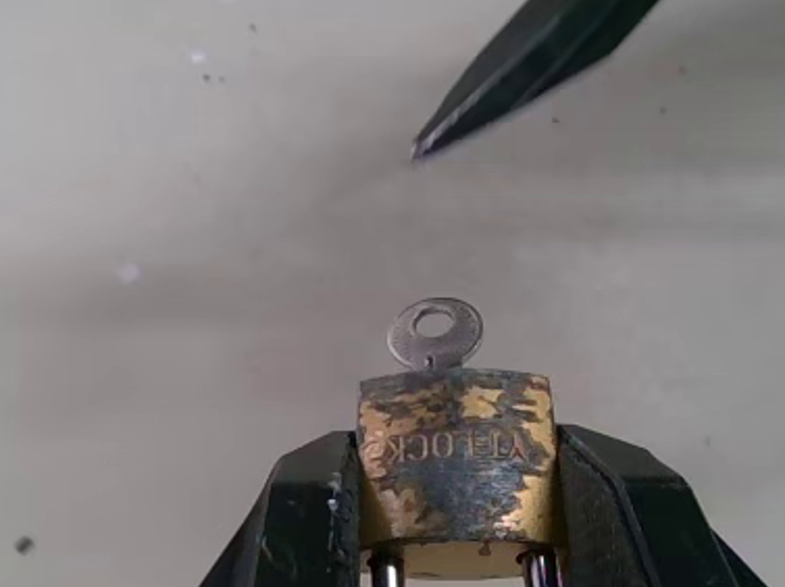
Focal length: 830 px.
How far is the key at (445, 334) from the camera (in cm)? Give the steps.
True size ≈ 1.2 cm
Opposite edges: (388, 334), (482, 334)
Size in the image = 482 - 388 = 94 px
Distance from the camera = focal length · true size / size in the image = 830 · 1.2 / 94 = 10.6 cm
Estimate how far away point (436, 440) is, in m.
0.092
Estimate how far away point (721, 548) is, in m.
0.070
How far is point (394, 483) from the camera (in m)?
0.092
